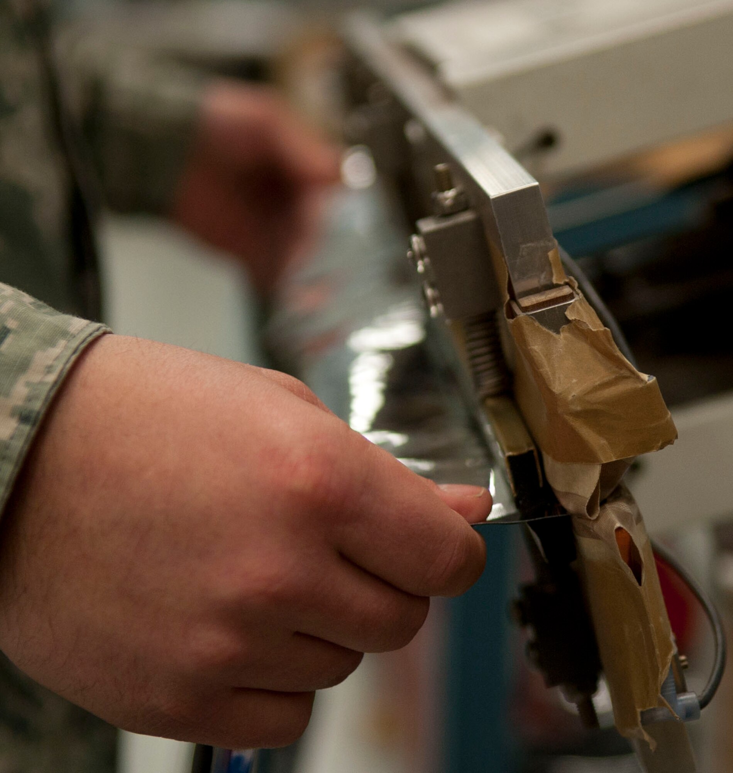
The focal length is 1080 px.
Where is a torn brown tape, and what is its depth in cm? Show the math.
Location: (626, 609)
Endpoints: (610, 498), (647, 741)
Size in the image = √((647 - 610)² + (741 - 498)²) = 246 px
Physical size ≈ 6.3 cm
Distance from the camera = focal length · physical size / size in the image = 1080 · 6.3 / 246 = 27.7 cm
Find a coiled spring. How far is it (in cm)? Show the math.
Location: (486, 355)
Endpoints: (478, 314), (495, 395)
Size in the image = √((495 - 478)² + (395 - 314)²) = 83 px
Physical size ≈ 2.5 cm
Distance from the camera = focal length · physical size / size in the image = 1080 · 2.5 / 83 = 32.5 cm
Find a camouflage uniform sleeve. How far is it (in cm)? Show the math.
Location: (132, 116)
Endpoints: (92, 31), (165, 211)
Size in the image = √((165 - 92)² + (211 - 31)²) = 194 px
Physical size ≈ 13.1 cm
Distance from the camera = focal length · physical size / size in the image = 1080 · 13.1 / 194 = 72.9 cm
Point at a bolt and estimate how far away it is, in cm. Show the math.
Location: (447, 192)
Endpoints: (440, 164), (453, 214)
Size in the image = √((453 - 440)² + (214 - 164)²) = 52 px
Physical size ≈ 1.5 cm
Distance from the camera = focal length · physical size / size in the image = 1080 · 1.5 / 52 = 31.2 cm
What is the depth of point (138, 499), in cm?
26.8
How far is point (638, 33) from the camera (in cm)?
37.4
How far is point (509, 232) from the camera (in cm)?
27.4
